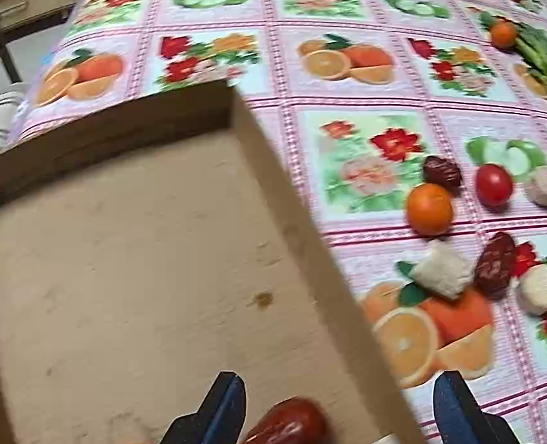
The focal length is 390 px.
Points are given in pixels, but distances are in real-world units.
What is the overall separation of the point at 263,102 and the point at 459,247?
183 mm

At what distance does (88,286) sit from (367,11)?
39.1 centimetres

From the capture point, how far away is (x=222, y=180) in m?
0.257

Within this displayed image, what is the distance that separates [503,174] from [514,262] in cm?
6.9

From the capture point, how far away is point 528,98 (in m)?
0.339

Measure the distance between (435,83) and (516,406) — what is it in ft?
0.937

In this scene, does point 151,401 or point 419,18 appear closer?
point 151,401

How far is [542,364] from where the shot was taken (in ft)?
0.659

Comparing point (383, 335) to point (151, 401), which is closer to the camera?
point (151, 401)

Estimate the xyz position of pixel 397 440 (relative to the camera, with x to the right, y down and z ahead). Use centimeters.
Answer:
(5.7, 10.4, 16.1)

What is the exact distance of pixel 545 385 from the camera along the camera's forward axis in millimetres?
193

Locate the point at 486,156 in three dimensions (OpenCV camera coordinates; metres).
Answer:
(0.172, -0.059, 0.288)

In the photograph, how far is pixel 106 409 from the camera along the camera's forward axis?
0.176 meters

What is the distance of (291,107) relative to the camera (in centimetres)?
30.0

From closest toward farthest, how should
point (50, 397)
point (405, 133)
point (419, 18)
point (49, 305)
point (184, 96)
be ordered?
1. point (50, 397)
2. point (49, 305)
3. point (184, 96)
4. point (405, 133)
5. point (419, 18)

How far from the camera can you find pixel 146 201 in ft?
0.799

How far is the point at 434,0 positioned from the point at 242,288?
0.459 metres

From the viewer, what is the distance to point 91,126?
0.237 meters

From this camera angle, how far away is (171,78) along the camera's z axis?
31.3 cm

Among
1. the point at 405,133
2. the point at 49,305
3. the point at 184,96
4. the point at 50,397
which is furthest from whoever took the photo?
the point at 405,133

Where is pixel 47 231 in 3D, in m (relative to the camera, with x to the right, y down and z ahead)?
(-0.148, 0.001, 0.227)

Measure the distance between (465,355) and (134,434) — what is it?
0.194 meters

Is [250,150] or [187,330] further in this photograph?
[250,150]
